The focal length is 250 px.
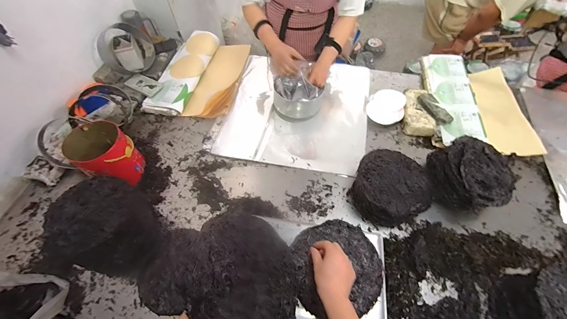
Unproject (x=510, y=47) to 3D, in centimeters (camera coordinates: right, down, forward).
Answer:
(178.7, -87.9, 199.3)

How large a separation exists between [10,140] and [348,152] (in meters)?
1.135

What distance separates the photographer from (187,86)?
1.078 m

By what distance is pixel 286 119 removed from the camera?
1049 mm

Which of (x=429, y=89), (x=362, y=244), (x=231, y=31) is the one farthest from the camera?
(x=231, y=31)

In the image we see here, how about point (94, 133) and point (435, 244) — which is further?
point (94, 133)

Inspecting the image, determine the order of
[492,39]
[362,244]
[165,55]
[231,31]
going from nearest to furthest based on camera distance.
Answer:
[362,244] < [165,55] < [231,31] < [492,39]

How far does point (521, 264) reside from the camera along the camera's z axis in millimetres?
694

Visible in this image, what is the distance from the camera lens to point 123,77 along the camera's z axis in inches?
43.11

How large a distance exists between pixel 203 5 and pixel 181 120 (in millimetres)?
804

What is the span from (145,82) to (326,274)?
1.041 meters

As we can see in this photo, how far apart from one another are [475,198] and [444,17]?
1.191 meters

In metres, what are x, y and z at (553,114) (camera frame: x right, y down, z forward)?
(1.104, -0.184, 1.037)

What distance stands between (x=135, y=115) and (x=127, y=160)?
1.019ft

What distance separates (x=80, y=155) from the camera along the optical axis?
0.818 metres

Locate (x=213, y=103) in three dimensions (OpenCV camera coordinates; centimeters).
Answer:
(-28.2, -22.5, 102.5)

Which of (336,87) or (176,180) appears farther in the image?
(336,87)

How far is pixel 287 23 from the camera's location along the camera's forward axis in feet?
3.488

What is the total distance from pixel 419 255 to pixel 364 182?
248 millimetres

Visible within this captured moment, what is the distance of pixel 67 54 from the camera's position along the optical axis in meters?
0.915

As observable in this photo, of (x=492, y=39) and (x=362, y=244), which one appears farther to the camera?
(x=492, y=39)

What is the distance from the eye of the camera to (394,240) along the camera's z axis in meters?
0.748

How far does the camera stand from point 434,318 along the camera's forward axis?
2.078ft
